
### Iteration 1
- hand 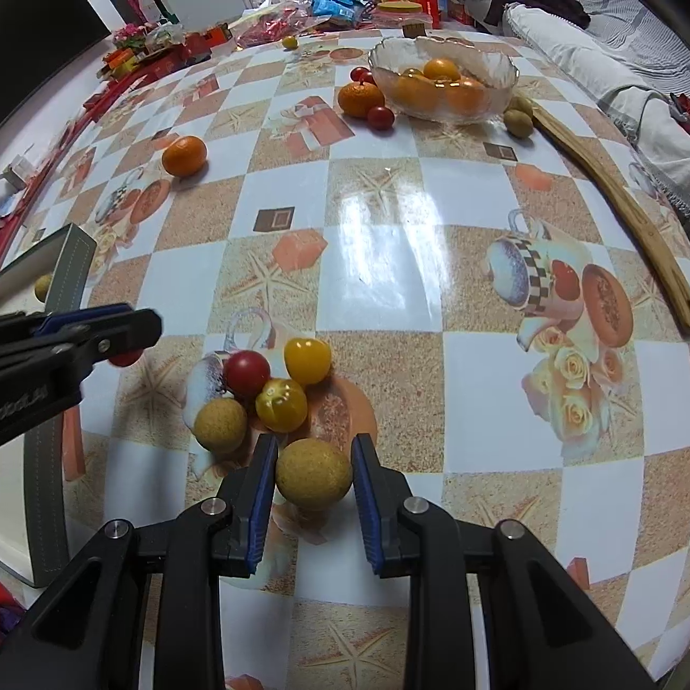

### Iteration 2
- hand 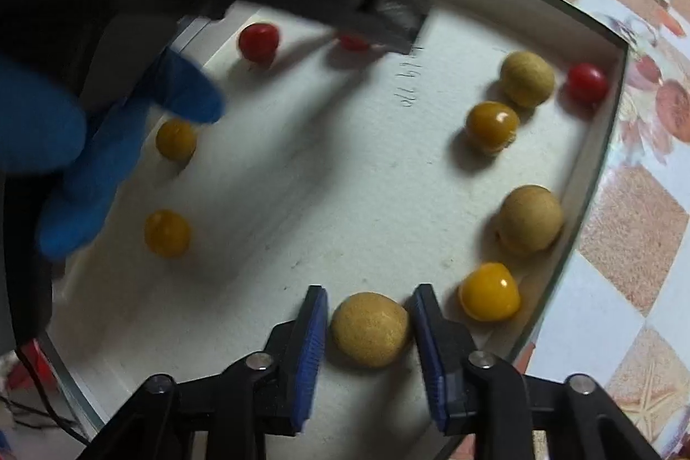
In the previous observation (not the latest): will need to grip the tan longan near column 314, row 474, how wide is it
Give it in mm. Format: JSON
{"answer_mm": 28}
